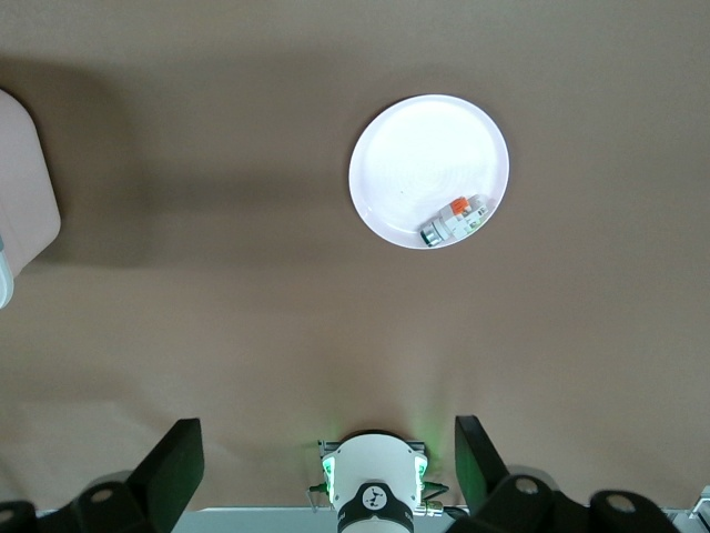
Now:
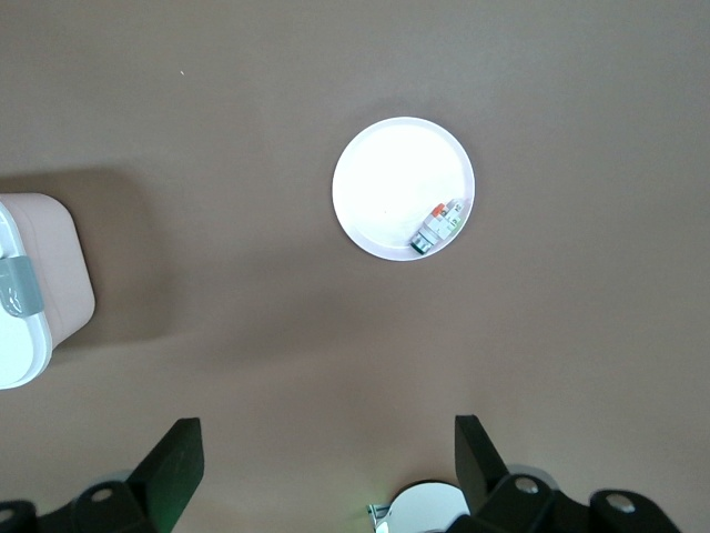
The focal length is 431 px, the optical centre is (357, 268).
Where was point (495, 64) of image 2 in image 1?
[572, 56]
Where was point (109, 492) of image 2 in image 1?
on the gripper
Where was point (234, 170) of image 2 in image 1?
[241, 108]
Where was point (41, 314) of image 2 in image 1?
[1, 254]
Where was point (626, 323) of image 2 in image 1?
[599, 339]
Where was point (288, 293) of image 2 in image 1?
[280, 252]
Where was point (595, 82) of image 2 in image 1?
[670, 103]
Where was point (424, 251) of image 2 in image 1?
[432, 244]
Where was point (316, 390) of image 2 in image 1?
[291, 343]
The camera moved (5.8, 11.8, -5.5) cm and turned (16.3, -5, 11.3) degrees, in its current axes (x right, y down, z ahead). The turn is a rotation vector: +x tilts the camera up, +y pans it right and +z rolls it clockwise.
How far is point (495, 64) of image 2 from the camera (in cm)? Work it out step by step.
Match in image 1: (572, 56)
Lens distortion: small
Corrected for the turn = (572, 56) rotated by (-16.3, 5, -11.3) degrees = (563, 149)
Parallax in y = 149 - 64 = 85 px
Pixels from centre = 149 - 268 = -119 px
Depth = (focal length · move down - pixels from centre · move ahead) / parallax = (431 · 11.8 - (-119) · (-5.5)) / 85 = (5085.8 - 654.5) / 85 = 4431.3 / 85 = 52.1 cm
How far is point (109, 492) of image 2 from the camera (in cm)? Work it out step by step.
Match in image 1: it moves with the camera, so can't triangulate
Depth by eye ≈ 10.4 cm
